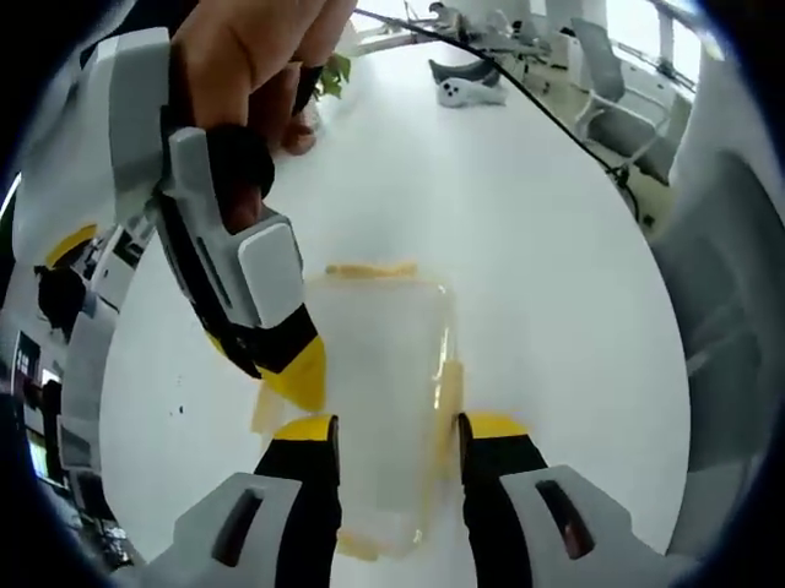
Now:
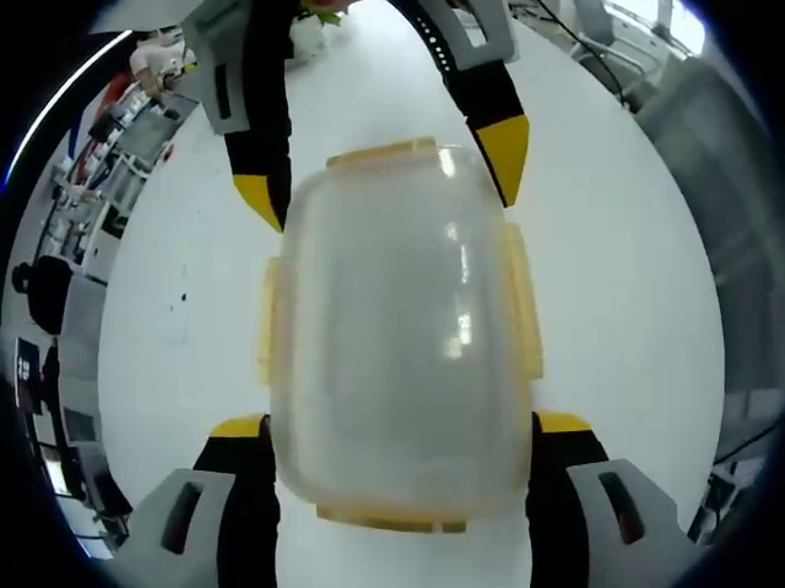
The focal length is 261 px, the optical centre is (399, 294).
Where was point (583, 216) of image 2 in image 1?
[544, 420]
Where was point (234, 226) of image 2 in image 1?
[220, 361]
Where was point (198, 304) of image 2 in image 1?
[194, 422]
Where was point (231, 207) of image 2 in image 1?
hidden
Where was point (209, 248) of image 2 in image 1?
[200, 371]
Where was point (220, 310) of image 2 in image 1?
[212, 439]
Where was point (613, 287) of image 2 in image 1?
hidden
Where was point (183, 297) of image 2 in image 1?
[180, 406]
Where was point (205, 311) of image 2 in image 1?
[200, 432]
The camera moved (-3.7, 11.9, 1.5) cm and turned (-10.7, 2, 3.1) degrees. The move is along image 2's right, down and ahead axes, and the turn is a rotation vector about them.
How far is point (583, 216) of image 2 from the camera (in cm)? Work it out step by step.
In image 1: (544, 420)
Lens distortion: too large to triangulate
Estimated depth ≈ 16.0 cm
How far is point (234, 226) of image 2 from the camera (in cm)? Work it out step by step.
In image 1: (220, 361)
Lens distortion: too large to triangulate
Estimated depth ≈ 23.8 cm
